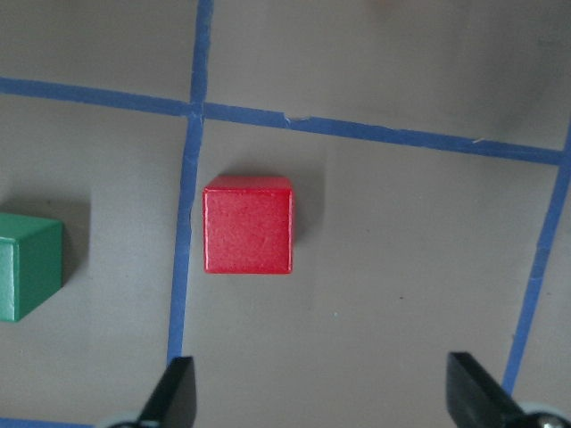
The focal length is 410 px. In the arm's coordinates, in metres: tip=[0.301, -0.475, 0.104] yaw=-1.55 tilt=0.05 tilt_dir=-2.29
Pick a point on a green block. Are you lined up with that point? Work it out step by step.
Green block: at (30, 240)
Going straight down, the gripper lands at: (298, 271)
Gap right in the image ≈ -0.157 m
Gap up in the image ≈ 0.034 m
Image right, in the arm's axes = (cos(yaw), sin(yaw)) = (cos(-1.55), sin(-1.55)) = (0.021, -1.000)
Image up, in the arm's axes = (-sin(yaw), cos(yaw)) = (1.000, 0.021)
Move = gap right * image right + gap up * image up = -0.157 * (0.021, -1.000) + 0.034 * (1.000, 0.021) = (0.031, 0.158) m
New position = tip + move = (0.301, -0.475) + (0.031, 0.158) = (0.332, -0.317) m
Length of the move = sqrt(0.031^2 + 0.158^2) = 0.161 m
Lined up (within 0.02 m)? 0.161 >= 0.02, so no
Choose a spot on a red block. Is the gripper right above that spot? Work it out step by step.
Red block: at (246, 209)
Going straight down, the gripper lands at: (298, 271)
Gap right in the image ≈ -0.031 m
Gap up in the image ≈ 0.051 m
Image right, in the arm's axes = (cos(yaw), sin(yaw)) = (cos(-1.55), sin(-1.55)) = (0.021, -1.000)
Image up, in the arm's axes = (-sin(yaw), cos(yaw)) = (1.000, 0.021)
Move = gap right * image right + gap up * image up = -0.031 * (0.021, -1.000) + 0.051 * (1.000, 0.021) = (0.050, 0.032) m
New position = tip + move = (0.301, -0.475) + (0.050, 0.032) = (0.351, -0.443) m
Length of the move = sqrt(0.050^2 + 0.032^2) = 0.059 m
Lined up (within 0.02 m)? 0.059 >= 0.02, so no
